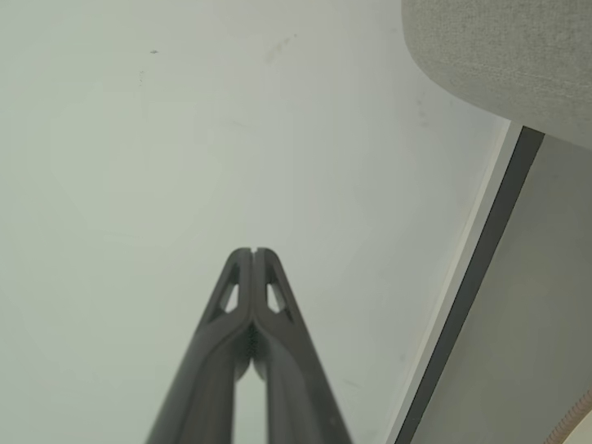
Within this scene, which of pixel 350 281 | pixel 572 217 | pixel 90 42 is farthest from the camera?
pixel 350 281

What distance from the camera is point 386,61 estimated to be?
565 millimetres

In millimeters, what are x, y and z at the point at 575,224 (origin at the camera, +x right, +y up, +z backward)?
(399, -3, -593)

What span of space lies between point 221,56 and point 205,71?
0.03 meters

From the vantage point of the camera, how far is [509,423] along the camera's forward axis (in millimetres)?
671

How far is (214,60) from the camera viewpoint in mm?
530

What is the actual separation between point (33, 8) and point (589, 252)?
80.3 centimetres

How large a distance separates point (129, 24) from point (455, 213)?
0.57 metres

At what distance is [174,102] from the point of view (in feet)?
1.78

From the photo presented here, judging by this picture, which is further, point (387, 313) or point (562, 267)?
point (387, 313)

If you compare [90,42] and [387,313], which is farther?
[387,313]

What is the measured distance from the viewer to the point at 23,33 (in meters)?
0.47

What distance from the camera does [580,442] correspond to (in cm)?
39.0

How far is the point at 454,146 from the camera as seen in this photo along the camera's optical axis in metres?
0.63

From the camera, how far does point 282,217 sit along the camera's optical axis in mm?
643

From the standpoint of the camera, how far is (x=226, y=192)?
61.1cm

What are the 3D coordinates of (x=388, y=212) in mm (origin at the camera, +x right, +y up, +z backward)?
(149, 15, -666)

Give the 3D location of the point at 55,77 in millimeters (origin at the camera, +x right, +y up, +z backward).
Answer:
(-326, 196, -504)

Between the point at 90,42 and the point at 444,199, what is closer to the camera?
the point at 90,42

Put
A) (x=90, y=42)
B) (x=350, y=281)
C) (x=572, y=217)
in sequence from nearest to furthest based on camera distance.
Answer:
(x=90, y=42), (x=572, y=217), (x=350, y=281)

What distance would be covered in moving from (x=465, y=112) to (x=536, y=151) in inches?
5.73

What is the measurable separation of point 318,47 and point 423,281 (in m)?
0.44

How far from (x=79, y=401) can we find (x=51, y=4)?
0.72m
